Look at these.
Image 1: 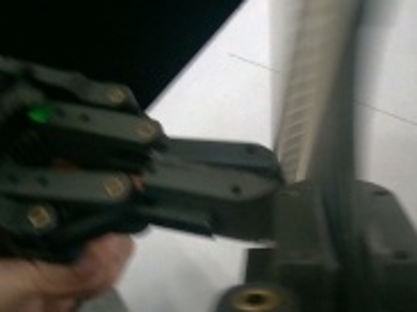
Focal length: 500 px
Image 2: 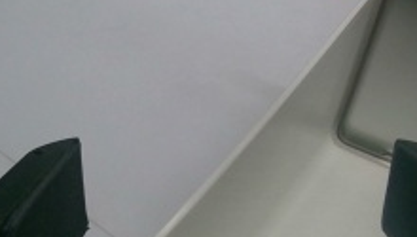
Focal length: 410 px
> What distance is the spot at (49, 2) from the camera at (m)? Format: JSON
{"answer_m": 0.406}
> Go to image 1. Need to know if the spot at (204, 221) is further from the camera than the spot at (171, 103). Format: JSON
{"answer": false}
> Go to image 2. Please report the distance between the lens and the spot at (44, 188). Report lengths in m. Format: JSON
{"answer_m": 0.076}
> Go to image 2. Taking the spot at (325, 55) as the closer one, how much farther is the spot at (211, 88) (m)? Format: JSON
{"answer_m": 0.122}
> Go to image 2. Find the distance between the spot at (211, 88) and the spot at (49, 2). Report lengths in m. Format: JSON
{"answer_m": 0.202}
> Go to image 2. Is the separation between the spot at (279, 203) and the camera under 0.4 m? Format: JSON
{"answer": true}
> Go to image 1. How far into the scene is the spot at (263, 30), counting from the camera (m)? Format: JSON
{"answer_m": 0.441}
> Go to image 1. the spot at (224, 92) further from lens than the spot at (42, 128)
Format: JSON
{"answer": true}
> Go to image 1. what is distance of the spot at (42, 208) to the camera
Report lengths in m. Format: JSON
{"answer_m": 0.150}
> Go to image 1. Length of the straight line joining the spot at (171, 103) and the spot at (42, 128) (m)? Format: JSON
{"answer_m": 0.304}
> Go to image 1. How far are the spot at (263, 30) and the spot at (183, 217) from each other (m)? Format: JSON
{"answer_m": 0.329}
